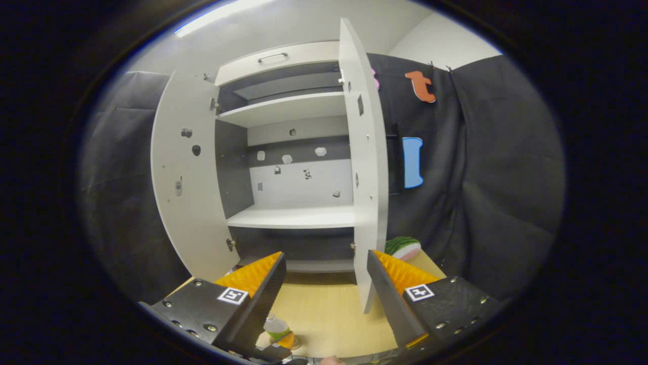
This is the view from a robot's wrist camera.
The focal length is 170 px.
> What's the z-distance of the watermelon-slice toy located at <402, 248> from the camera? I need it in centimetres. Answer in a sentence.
The watermelon-slice toy located at <402, 248> lies at roughly 66.2cm from the camera.
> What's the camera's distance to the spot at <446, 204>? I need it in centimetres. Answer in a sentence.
The distance between the lens and the spot at <446, 204> is 85.6cm.
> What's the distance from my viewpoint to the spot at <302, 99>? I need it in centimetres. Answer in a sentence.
The spot at <302, 99> is at a depth of 44.7cm.
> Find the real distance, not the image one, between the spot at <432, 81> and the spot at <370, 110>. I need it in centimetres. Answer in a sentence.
A straight line from the spot at <432, 81> to the spot at <370, 110> would be 103.6cm long.
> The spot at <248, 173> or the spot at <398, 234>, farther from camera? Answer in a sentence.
Looking at the spot at <248, 173> and the spot at <398, 234>, the one further back is the spot at <398, 234>.
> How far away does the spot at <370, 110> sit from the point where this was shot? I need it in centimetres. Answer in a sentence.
The spot at <370, 110> appears at a camera distance of 19.4cm.
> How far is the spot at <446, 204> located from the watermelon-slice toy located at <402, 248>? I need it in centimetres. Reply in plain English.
Straight-line distance, the spot at <446, 204> to the watermelon-slice toy located at <402, 248>: 51.9cm.
